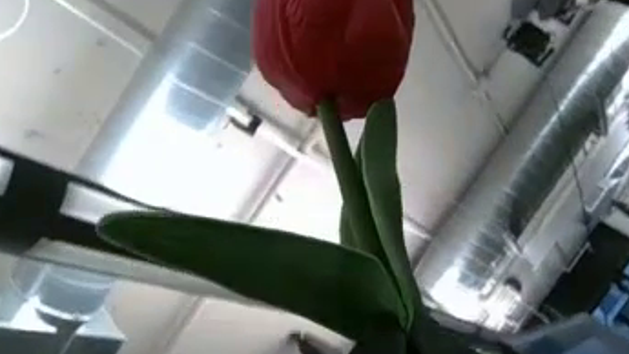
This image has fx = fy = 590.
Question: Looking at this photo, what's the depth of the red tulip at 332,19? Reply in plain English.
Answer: Looks like 0.4 feet.

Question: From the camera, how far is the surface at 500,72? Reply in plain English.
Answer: Approximately 13.9 feet.

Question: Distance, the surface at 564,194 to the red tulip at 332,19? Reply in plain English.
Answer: approx 18.5 feet

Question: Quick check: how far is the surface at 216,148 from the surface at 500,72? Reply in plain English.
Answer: My estimate is 7.8 feet.

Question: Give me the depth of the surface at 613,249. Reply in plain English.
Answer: I'd estimate 18.0 feet.

